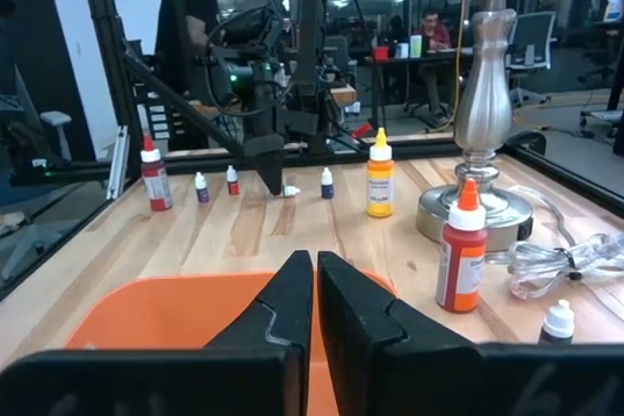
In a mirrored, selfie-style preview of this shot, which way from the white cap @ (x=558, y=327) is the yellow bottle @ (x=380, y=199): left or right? right
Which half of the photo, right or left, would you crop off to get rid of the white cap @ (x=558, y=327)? right
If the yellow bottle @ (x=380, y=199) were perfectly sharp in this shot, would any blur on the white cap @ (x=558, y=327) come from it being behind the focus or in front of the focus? in front of the focus
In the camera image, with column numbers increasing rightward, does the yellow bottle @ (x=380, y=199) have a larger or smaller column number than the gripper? larger
